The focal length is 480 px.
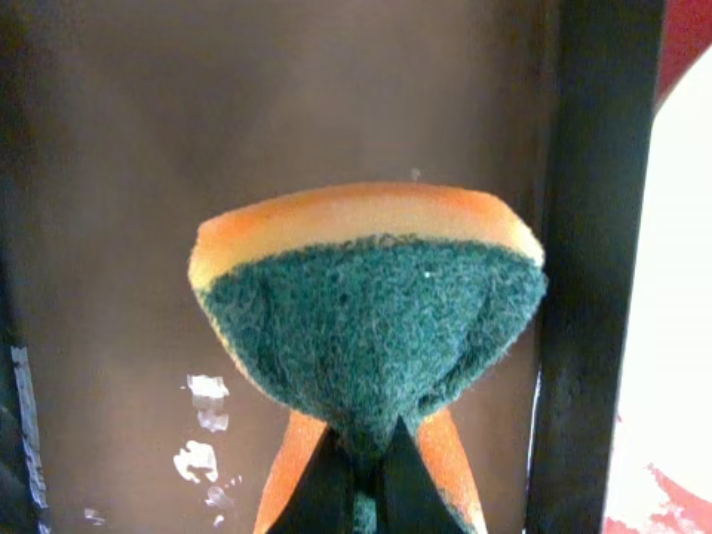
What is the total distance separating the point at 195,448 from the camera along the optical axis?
0.537 ft

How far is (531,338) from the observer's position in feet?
0.540

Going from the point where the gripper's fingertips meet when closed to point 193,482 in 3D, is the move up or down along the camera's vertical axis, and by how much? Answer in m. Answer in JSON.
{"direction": "down", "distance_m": 0.040}

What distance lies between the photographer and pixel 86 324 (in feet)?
0.498

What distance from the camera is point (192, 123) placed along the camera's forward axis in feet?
0.466

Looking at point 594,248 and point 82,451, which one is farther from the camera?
point 82,451

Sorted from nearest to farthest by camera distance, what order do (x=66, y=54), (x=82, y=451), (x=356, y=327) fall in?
(x=356, y=327), (x=66, y=54), (x=82, y=451)

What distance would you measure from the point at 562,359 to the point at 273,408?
97mm

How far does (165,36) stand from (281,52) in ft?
0.106

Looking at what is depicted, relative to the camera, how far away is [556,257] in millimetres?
154

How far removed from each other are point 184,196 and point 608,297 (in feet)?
0.416

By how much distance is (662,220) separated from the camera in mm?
158

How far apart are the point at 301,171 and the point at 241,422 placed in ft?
0.281

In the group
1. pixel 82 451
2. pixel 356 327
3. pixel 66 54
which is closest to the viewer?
pixel 356 327

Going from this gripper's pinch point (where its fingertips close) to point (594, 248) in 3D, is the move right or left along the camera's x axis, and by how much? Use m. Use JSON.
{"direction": "right", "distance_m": 0.066}

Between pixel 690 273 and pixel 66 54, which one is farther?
pixel 690 273

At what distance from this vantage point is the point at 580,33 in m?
0.137

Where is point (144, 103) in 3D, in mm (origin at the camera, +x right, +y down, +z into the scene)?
(-61, -47, 140)

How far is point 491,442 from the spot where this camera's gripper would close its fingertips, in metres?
0.095

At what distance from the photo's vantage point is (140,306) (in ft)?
0.499

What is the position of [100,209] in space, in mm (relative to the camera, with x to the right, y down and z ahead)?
(-76, -17, 145)

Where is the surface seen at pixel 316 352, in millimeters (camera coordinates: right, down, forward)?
(-7, 15, 84)

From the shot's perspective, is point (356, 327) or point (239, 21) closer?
point (356, 327)

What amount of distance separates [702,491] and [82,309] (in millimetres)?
234

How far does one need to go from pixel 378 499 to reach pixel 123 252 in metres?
0.113

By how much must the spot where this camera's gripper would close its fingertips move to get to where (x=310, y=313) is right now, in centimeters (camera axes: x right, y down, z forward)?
(-1.0, -2.6, -1.4)

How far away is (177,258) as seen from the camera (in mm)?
150
